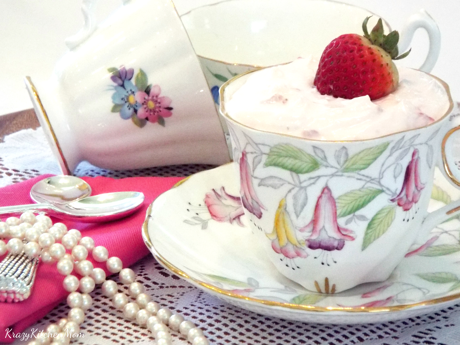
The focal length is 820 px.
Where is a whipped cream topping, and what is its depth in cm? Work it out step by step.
Pixel: (331, 113)
Endpoints: (227, 102), (447, 108)
Apparent span = √((447 - 227)² + (108 - 102)²) = 220 px
Real span ≈ 7.9 cm
Distance from the camera = focal length × real span / apparent span = 820 × 7.9 / 220 = 29.4 cm
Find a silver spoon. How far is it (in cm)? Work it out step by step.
Pixel: (60, 190)
Endpoints: (30, 192), (90, 187)
Apparent span = √((90 - 30)² + (192 - 187)²) = 60 px
Real span ≈ 2.8 cm
Distance from the camera = focal length × real span / apparent span = 820 × 2.8 / 60 = 38.3 cm
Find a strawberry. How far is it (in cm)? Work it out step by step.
Pixel: (360, 65)
Endpoints: (315, 85), (410, 50)
Apparent span = √((410 - 315)² + (85 - 50)²) = 101 px
Real span ≈ 3.7 cm
Distance from the camera = focal length × real span / apparent span = 820 × 3.7 / 101 = 30.0 cm
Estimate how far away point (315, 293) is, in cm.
31.2
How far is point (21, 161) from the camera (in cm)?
44.4
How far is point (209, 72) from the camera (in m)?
0.409
